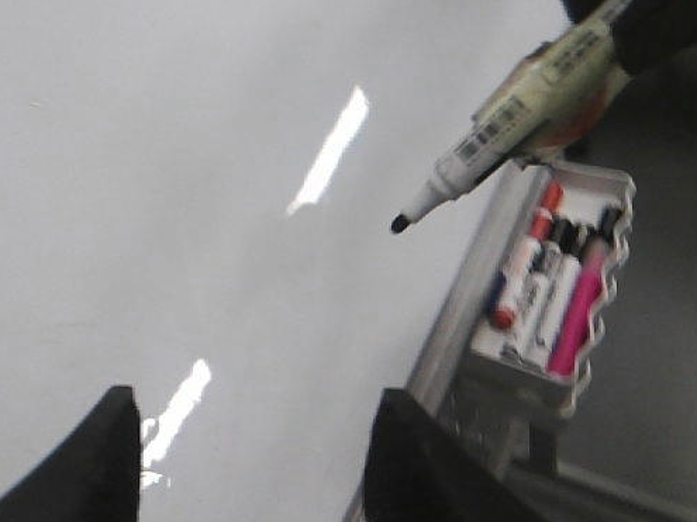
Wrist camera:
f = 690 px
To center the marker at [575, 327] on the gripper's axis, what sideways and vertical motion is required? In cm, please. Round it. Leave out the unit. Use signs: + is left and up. -23, -16
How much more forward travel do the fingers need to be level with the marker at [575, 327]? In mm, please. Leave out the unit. 346
